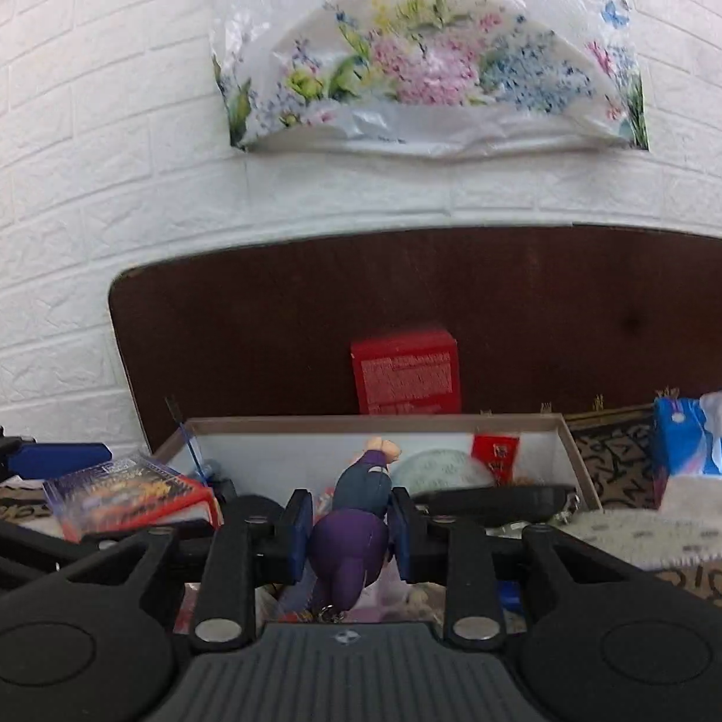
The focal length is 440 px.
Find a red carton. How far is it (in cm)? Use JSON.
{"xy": [406, 372], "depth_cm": 41.9}
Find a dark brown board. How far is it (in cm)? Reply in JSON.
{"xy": [578, 328], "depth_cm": 44.6}
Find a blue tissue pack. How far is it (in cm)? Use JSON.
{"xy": [701, 463], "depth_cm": 28.6}
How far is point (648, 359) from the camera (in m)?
0.47
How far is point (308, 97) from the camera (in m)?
0.32
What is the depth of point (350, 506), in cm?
12.3
